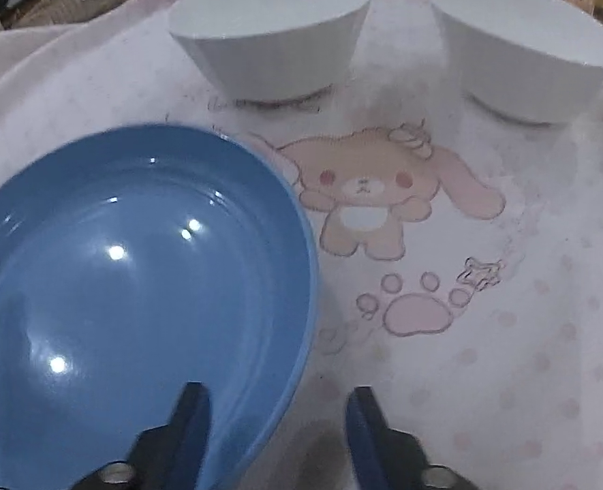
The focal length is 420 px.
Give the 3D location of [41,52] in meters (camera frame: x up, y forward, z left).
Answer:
(0.194, 0.316, 0.243)

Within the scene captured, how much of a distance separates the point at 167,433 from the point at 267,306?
2.68 inches

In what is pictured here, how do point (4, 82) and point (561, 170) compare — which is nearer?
point (561, 170)

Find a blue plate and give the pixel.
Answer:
(112, 315)

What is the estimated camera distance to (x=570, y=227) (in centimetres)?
16.9

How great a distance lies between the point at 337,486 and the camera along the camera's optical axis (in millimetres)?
117

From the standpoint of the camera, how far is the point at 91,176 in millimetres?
201

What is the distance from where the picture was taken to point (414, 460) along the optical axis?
8.2 centimetres

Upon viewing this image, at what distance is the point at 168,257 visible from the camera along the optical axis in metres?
0.17

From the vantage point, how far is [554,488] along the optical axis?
106 millimetres

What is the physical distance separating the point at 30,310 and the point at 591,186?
28.7cm

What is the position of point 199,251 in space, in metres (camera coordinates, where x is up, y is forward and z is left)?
(-0.003, 0.172, 0.043)

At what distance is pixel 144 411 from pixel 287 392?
59 millimetres

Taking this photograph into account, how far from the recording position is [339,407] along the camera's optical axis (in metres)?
0.13

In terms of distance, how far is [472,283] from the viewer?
15.7cm

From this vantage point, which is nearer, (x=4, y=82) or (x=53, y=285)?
(x=53, y=285)

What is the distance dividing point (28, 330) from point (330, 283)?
135mm

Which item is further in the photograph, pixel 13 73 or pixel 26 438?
pixel 13 73
